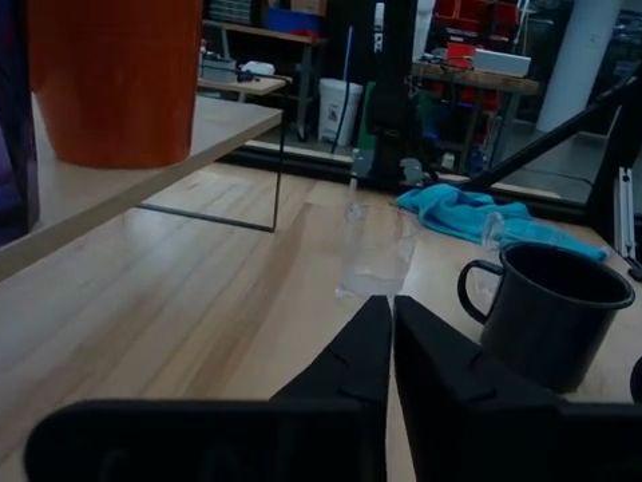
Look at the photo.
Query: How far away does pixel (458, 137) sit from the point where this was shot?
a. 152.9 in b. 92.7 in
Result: a
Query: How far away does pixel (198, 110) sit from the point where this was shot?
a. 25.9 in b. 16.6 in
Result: b
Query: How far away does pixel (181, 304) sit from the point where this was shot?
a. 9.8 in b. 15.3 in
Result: b
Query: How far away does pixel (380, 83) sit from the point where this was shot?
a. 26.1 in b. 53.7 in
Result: a
